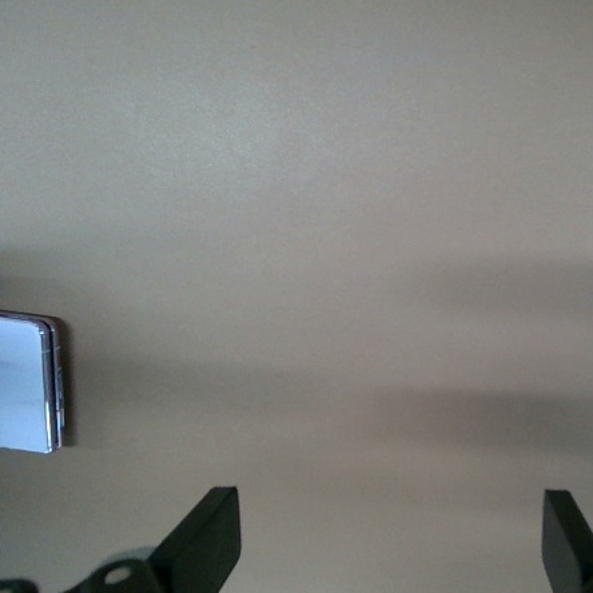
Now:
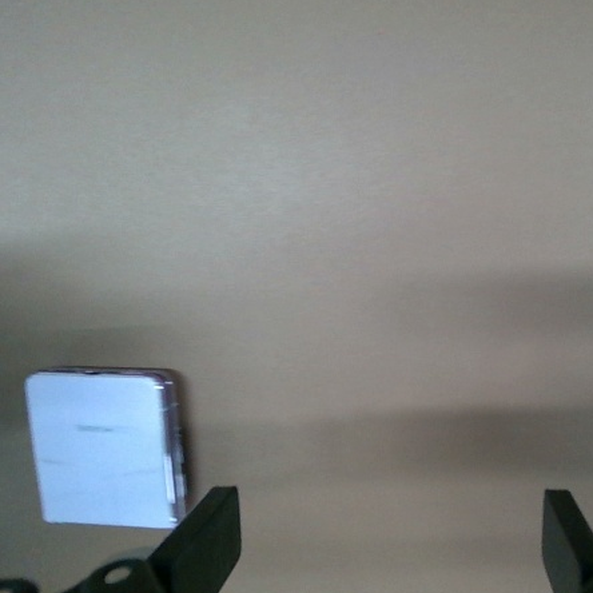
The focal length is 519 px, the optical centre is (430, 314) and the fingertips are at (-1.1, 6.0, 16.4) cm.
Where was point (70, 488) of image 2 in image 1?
out of view
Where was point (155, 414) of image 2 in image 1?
[37, 355]
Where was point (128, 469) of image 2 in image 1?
[10, 400]
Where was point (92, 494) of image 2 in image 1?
out of view
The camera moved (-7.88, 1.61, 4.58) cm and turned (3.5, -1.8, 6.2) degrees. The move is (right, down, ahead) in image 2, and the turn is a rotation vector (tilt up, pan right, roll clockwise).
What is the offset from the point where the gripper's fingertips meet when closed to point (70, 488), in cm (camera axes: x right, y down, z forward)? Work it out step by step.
Match in image 1: out of view, so can't triangulate
Depth by eye ≈ 27.2 cm
Right of the camera ≈ -19.2 cm
Down from the camera ≈ 9.2 cm
Offset = (right, down, depth) - fingertips = (-19.2, 9.2, 27.2) - (-1.1, 6.0, 16.4) = (-18.1, 3.2, 10.8) cm
Between the fingers? no
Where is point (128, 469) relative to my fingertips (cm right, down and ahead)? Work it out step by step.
Match in image 1: (10, 400)
Lens distortion: small
With the camera's turn undone = (10, 400) rotated by (-3.5, 1.8, -6.2) degrees = (44, 474)
Shift in x = 44 - 128 = -84 px
Pixels from centre = 44 - 430 = -386 px
Depth = (focal length * move right - pixels from centre * move ahead) / shift = (519 * (-7.88) - (-386) * 4.58) / (-84) = (-4089.72 - (-1767.88)) / (-84) = -2321.84 / (-84) = 27.6 cm
Right of the camera ≈ -16.3 cm
Down from the camera ≈ 8.3 cm
Offset = (right, down, depth) - fingertips = (-16.3, 8.3, 27.6) - (-1.1, 6.0, 16.4) = (-15.2, 2.3, 11.2) cm
Between the fingers? no
